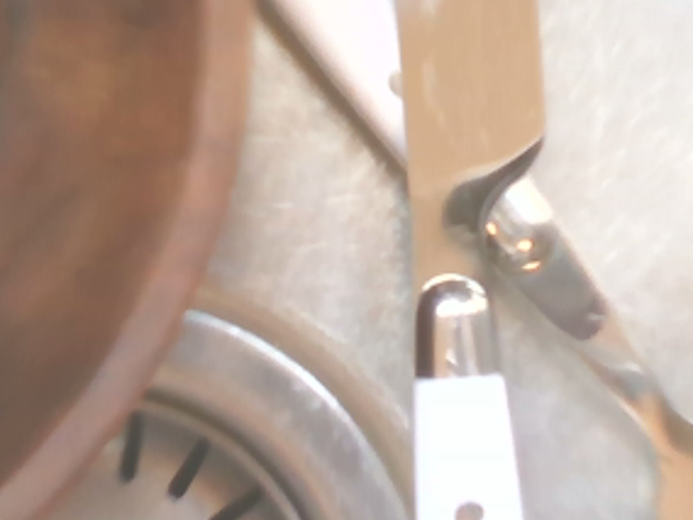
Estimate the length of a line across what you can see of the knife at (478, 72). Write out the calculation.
Real size: about 2.1 cm
Endpoints: (400, 77), (537, 69)
Apparent size = sqrt((537 - 400)^2 + (77 - 69)^2) = 137 px
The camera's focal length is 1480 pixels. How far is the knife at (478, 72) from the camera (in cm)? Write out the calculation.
Depth = focal length * real size / apparent size = 1480 * 2.1 / 137 = 22.7 cm
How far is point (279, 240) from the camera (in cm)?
23.5
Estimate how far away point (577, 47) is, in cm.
23.6
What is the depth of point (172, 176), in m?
0.188
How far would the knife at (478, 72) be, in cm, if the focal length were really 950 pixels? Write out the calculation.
Depth = focal length * real size / apparent size = 950 * 2.1 / 137 = 14.6 cm
